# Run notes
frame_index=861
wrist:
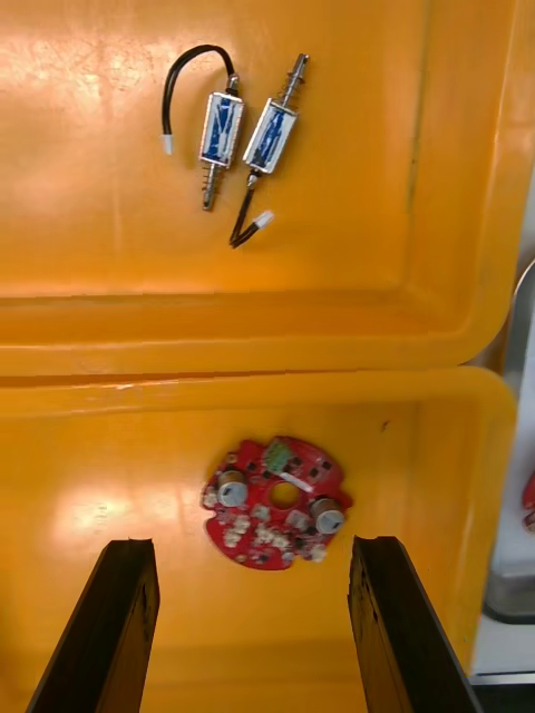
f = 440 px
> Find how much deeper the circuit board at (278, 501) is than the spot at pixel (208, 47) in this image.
95 mm
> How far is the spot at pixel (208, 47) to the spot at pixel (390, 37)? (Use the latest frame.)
87 mm
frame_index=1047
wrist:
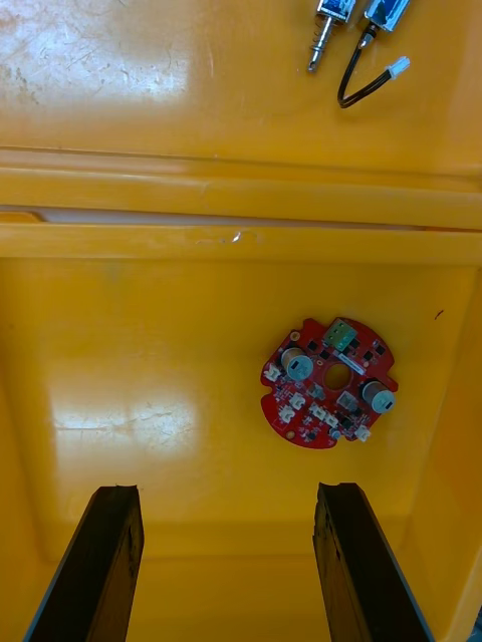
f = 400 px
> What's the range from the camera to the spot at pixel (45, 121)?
201 mm
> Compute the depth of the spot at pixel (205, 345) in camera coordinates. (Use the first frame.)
181 mm
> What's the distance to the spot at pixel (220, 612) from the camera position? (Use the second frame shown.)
296 mm
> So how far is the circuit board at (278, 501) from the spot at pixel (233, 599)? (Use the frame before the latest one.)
94 mm
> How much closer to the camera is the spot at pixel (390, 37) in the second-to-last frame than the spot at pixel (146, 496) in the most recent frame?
95 mm
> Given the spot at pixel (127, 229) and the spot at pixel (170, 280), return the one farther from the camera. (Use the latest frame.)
The spot at pixel (170, 280)
